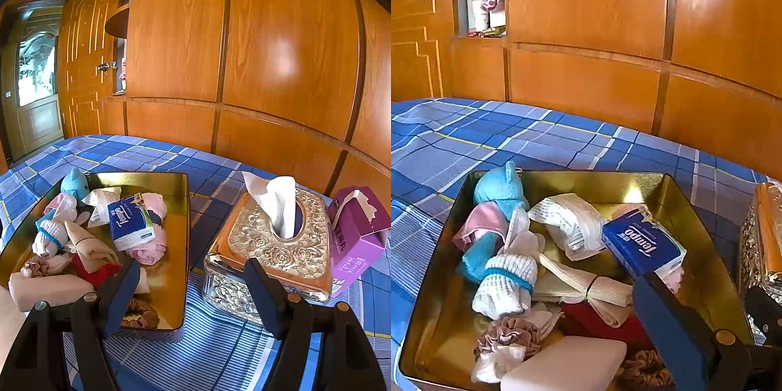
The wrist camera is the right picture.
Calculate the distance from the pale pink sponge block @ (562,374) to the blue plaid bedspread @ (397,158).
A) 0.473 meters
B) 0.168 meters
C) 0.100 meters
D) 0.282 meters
A) 0.473 meters
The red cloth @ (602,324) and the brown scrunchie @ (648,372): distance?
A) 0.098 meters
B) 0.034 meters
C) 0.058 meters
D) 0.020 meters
C) 0.058 meters
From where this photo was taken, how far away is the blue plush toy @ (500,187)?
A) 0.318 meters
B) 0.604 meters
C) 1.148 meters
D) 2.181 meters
A) 0.318 meters
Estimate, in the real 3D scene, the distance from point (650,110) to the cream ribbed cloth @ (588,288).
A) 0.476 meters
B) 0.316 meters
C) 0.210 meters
A) 0.476 meters
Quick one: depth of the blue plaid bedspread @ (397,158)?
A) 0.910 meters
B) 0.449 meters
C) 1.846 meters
B) 0.449 meters
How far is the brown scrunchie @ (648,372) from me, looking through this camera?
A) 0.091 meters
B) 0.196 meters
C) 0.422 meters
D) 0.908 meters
B) 0.196 meters
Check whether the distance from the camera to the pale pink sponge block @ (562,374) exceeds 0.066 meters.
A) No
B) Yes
B) Yes
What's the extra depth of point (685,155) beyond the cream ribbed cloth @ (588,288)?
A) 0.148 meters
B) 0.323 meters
B) 0.323 meters
